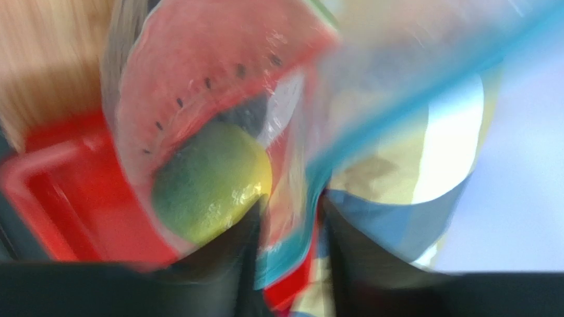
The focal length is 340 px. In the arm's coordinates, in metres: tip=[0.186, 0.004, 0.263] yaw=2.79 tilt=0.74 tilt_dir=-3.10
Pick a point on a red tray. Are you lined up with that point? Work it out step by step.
Red tray: pixel (67, 190)
Going straight down, the gripper lands at: (117, 57)
Error right in the picture ~ -0.080 m
Error up in the picture ~ -0.119 m
Picture right, in the arm's axes = (cos(yaw), sin(yaw)) = (cos(2.79), sin(2.79)) = (-0.939, 0.344)
Picture up, in the arm's axes = (-sin(yaw), cos(yaw)) = (-0.344, -0.939)
Move = error right * picture right + error up * picture up = -0.080 * (-0.939, 0.344) + (-0.119) * (-0.344, -0.939) = (0.116, 0.084) m
New position = tip + move = (0.186, 0.004) + (0.116, 0.084) = (0.302, 0.088) m
Length of the move = sqrt(0.116**2 + 0.084**2) = 0.143 m
Lined up (within 0.02 m)? 0.143 >= 0.02, so no
